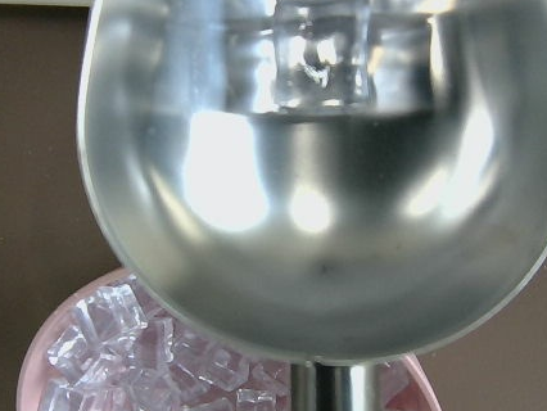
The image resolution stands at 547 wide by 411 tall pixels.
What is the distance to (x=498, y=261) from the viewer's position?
13.1 cm

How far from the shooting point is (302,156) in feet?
0.463

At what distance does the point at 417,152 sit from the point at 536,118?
0.029 m

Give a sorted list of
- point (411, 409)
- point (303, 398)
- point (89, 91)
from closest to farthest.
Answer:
1. point (303, 398)
2. point (89, 91)
3. point (411, 409)

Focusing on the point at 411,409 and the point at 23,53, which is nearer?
the point at 411,409

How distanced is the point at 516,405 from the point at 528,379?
1.8 centimetres

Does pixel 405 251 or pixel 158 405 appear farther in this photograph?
pixel 158 405

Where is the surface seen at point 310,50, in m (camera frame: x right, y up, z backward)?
(0.008, 0.036, -0.139)

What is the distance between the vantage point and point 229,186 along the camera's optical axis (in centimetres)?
13.9

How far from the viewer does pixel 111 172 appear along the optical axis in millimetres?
130

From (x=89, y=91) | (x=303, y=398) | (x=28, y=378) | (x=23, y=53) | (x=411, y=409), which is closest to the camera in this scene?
(x=303, y=398)

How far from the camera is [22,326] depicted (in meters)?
0.373

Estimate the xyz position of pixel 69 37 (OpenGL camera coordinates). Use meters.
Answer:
(-0.104, 0.085, -0.307)

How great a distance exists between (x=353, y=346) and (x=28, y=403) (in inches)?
7.96

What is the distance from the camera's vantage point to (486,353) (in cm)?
32.4

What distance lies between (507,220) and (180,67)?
0.083 meters

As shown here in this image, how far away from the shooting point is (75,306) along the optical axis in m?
0.252

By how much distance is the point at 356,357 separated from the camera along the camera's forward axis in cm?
9.5

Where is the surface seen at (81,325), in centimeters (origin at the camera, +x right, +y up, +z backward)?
(-8.6, -5.4, -26.3)

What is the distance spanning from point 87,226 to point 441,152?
24.9cm

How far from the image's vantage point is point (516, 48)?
0.144 meters

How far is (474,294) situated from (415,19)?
0.224 feet
